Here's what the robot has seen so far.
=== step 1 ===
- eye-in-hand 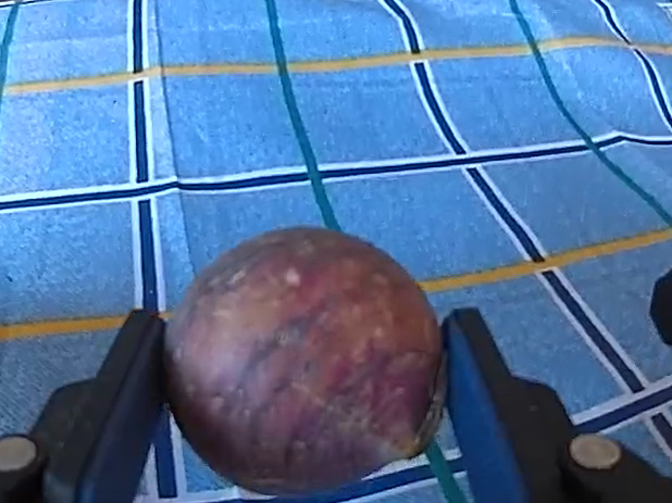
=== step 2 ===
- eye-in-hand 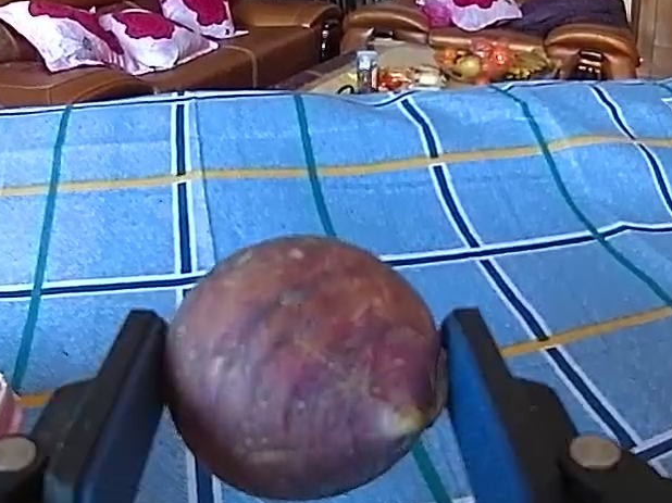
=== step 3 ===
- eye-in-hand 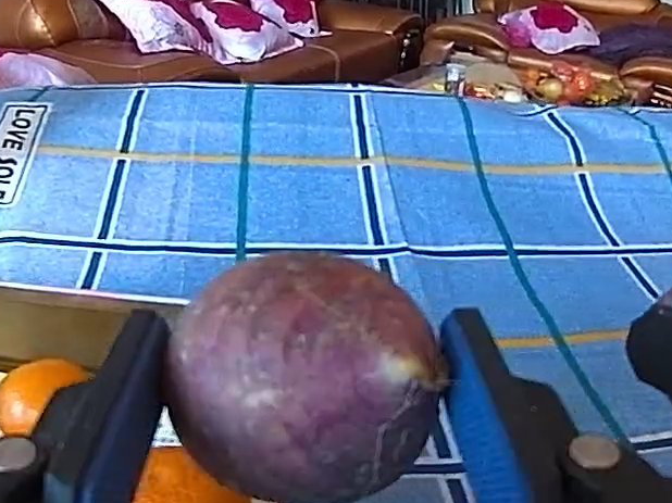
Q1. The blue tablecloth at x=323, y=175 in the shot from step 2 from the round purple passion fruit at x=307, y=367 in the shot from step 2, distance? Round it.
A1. 30cm

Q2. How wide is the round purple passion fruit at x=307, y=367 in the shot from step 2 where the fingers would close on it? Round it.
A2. 4cm

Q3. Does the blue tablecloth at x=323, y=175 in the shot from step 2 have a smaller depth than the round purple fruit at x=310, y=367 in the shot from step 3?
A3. no

